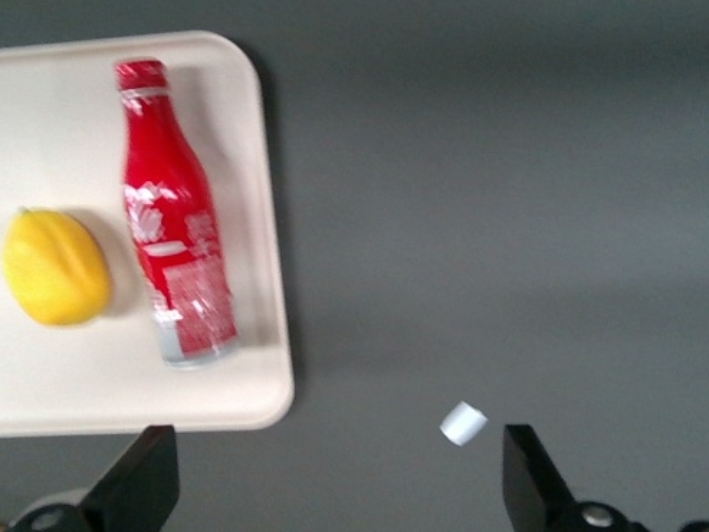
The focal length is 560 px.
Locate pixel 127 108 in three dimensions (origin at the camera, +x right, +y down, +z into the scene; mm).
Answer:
(-129, -89, 313)

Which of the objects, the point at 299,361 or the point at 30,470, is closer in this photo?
the point at 299,361

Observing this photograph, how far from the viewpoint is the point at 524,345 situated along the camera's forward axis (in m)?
0.379

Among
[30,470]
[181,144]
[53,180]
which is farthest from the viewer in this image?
[30,470]

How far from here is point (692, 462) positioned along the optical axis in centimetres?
39.1

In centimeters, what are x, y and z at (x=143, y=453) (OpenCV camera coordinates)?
(-4.7, 4.2, 12.6)

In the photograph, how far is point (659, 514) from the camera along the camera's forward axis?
403 millimetres

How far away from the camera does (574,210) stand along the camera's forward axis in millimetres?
354

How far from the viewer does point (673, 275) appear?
0.360 meters

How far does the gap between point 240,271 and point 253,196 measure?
0.053m

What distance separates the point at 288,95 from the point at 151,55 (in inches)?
3.57

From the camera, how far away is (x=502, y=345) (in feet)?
1.247

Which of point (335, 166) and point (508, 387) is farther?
point (508, 387)

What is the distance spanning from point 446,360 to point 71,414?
0.918ft

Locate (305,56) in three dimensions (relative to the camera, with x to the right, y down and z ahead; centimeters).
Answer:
(-3.1, -13.2, 34.4)

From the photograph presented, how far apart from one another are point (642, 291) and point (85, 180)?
1.248 ft

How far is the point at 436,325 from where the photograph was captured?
1.248 feet

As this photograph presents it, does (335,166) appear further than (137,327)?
No

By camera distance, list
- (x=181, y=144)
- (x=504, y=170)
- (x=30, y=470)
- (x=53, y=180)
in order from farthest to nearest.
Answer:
1. (x=30, y=470)
2. (x=53, y=180)
3. (x=504, y=170)
4. (x=181, y=144)

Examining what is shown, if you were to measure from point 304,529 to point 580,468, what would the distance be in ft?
0.691

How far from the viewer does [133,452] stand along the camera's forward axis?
12.7 cm

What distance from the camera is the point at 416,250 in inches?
14.53

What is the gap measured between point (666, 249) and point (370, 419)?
232mm
